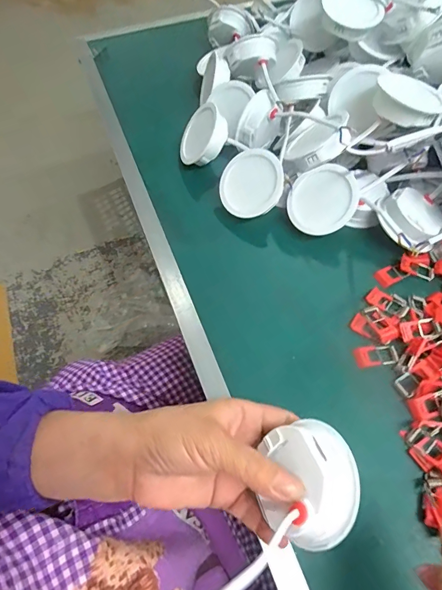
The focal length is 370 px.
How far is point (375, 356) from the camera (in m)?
0.32
